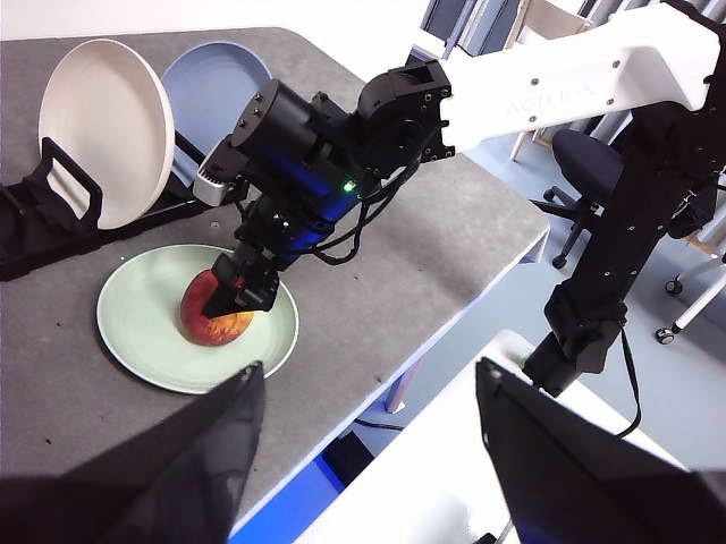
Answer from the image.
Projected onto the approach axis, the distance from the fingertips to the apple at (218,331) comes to 35.0 centimeters.
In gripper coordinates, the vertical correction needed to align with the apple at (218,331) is 16.6 centimeters down.
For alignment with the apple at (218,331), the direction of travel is left.
